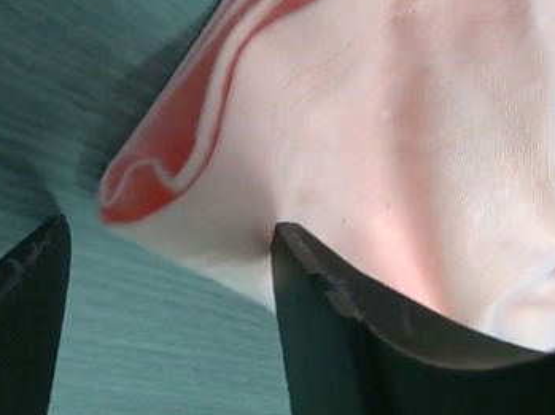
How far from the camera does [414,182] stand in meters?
0.179

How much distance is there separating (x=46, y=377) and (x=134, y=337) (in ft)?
0.187

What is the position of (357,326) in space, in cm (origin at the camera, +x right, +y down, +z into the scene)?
(1.0, 1.6, 8.8)

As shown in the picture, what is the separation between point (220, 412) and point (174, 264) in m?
0.071

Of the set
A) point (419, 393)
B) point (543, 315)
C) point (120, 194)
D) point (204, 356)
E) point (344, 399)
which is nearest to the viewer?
point (419, 393)

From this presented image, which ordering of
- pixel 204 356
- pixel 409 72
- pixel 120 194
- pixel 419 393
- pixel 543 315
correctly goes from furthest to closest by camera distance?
pixel 543 315 > pixel 204 356 > pixel 409 72 > pixel 120 194 > pixel 419 393

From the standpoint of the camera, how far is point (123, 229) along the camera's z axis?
0.140m

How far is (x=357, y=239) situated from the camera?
0.189m

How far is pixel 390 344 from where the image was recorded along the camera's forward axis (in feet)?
0.258

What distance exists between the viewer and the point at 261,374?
0.217 metres

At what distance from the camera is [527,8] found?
152 mm

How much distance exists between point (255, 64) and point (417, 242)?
8.0cm

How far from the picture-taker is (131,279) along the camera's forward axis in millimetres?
166

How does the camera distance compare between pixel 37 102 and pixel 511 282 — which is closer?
pixel 37 102

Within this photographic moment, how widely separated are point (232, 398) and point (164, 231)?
9.4 cm

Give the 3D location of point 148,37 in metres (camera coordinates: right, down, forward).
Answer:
(-0.028, -0.037, 0.133)

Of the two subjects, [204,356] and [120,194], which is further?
[204,356]

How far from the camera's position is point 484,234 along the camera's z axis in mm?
187

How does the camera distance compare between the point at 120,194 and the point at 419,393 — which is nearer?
the point at 419,393

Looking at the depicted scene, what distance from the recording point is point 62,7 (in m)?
0.119

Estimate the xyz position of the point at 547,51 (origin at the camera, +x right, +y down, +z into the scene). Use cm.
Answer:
(8.5, -5.0, 20.6)

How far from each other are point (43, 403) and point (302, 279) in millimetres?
55

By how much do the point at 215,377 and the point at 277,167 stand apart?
0.270 feet
